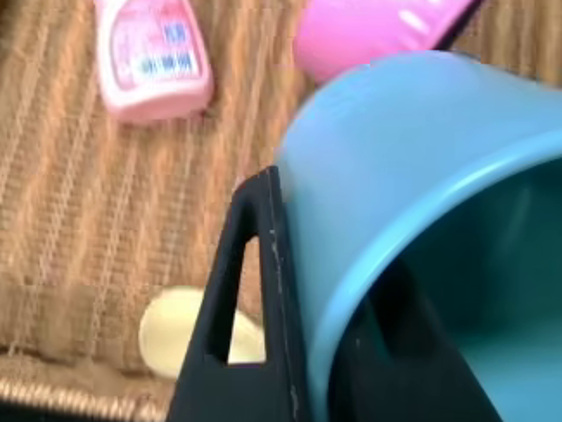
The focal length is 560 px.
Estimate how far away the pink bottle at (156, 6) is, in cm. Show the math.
Physical size: about 4.7 cm
Endpoints: (96, 19), (190, 0)
Size in the image = sqrt((190 - 96)^2 + (19 - 0)^2) = 96 px
Distance from the camera = focal length * physical size / size in the image = 560 * 4.7 / 96 = 27.4 cm
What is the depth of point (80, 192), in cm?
28.2
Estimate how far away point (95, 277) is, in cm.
27.3
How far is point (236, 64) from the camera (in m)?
0.30
